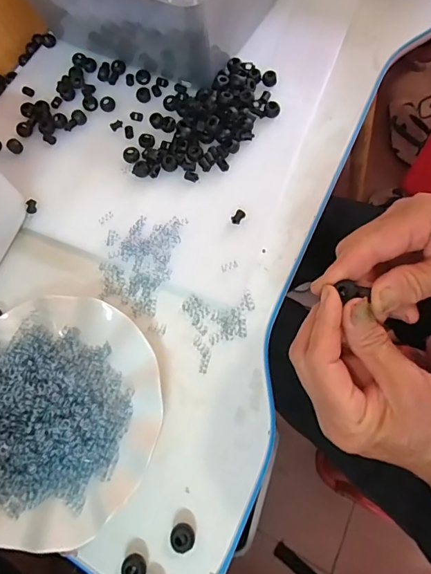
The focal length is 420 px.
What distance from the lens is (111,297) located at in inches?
15.98

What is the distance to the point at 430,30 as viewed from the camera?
464 millimetres

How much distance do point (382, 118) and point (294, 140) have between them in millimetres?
879

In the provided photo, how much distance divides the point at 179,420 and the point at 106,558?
0.107 metres

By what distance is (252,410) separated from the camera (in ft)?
1.218

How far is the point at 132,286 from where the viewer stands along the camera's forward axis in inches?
16.10

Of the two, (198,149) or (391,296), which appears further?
(198,149)

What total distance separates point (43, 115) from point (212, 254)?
262mm

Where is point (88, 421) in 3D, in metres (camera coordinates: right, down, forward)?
(-0.102, 0.104, 0.357)

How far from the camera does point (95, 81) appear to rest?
0.476 metres

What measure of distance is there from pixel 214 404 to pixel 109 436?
8.7 centimetres

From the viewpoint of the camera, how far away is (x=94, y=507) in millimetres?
343

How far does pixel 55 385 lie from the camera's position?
14.28 inches

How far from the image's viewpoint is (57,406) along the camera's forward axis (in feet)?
1.163

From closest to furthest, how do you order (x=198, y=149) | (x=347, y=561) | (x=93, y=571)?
(x=93, y=571) → (x=198, y=149) → (x=347, y=561)

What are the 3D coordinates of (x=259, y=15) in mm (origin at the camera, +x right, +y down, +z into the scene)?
(56, -341, 479)

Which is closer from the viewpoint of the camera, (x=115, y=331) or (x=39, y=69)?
(x=115, y=331)

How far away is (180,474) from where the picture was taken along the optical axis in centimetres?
36.0

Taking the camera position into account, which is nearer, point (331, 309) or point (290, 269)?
point (331, 309)

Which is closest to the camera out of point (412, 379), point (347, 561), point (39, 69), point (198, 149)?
point (412, 379)

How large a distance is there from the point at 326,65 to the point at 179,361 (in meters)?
0.369

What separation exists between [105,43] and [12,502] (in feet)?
1.582

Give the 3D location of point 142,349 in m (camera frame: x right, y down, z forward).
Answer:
(-0.063, 0.050, 0.371)
